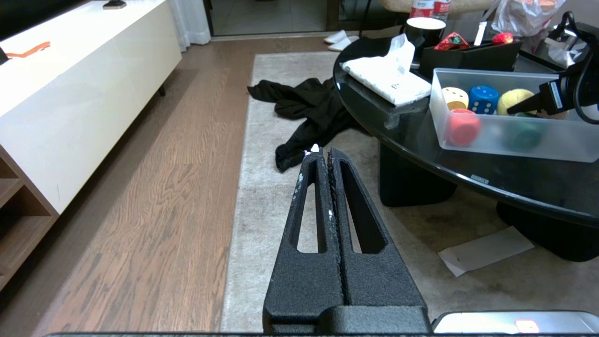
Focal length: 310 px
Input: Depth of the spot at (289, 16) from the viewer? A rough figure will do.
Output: Roughly 2.47m from the viewpoint.
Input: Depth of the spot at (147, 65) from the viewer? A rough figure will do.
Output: Roughly 1.31m from the viewpoint.
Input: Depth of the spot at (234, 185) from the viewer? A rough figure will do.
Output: Roughly 1.08m from the viewpoint.
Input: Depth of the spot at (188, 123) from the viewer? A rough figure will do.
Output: Roughly 1.38m from the viewpoint.
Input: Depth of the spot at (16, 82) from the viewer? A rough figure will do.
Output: Roughly 0.79m from the viewpoint.
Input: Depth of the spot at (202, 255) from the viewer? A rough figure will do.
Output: Roughly 0.86m from the viewpoint.
